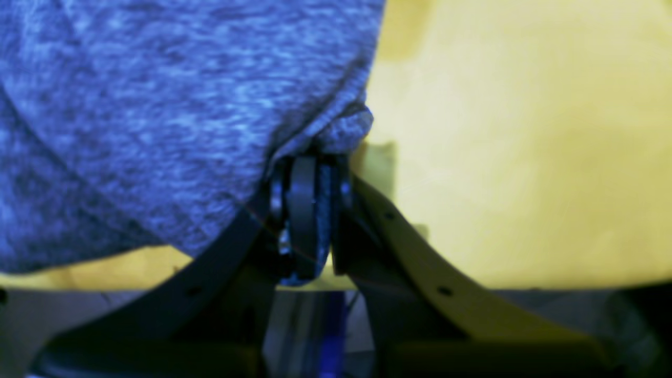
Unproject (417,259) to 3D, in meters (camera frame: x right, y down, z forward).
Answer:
(0.019, 0.017, 0.068)

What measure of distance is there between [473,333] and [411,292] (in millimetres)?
15

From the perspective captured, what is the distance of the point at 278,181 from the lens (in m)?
0.091

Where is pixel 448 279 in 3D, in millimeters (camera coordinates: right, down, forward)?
(25, 19, 63)

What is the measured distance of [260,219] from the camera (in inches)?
3.36

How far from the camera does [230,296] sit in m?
0.063

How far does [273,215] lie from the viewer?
8.9cm

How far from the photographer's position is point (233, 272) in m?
0.065

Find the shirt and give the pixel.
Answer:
(158, 132)

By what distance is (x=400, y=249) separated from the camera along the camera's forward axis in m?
0.072

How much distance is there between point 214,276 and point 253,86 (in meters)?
0.061

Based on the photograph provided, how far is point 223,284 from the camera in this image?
61 mm

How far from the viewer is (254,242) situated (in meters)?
0.076
